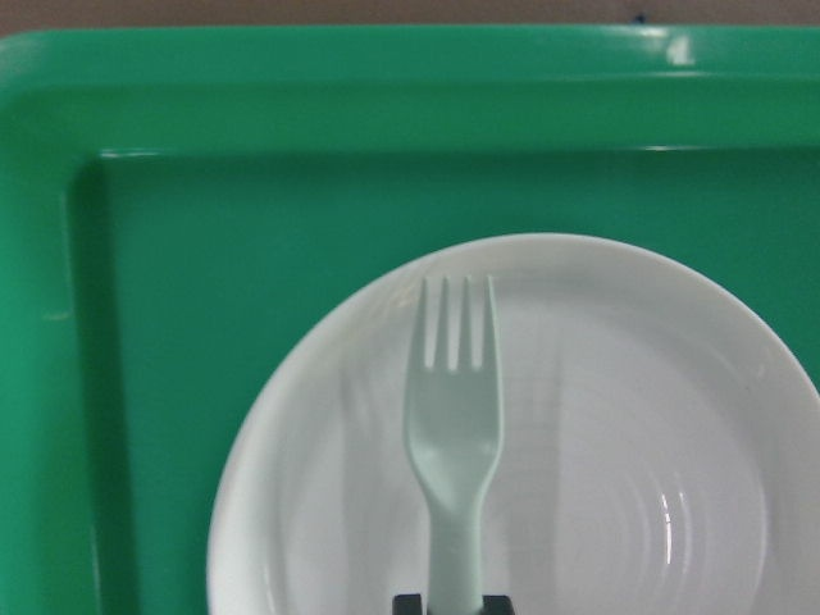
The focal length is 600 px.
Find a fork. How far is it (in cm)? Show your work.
Position in the image: (454, 409)
Opposite edges: (405, 446), (501, 446)
Apparent size = 501 − 405 = 96 px
True size ≈ 2.6 cm
Depth = focal length × true size ÷ apparent size = 600 × 2.6 ÷ 96 = 16.2 cm
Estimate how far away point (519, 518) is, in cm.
17.5
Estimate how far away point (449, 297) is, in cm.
16.9
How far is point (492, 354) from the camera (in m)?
0.170
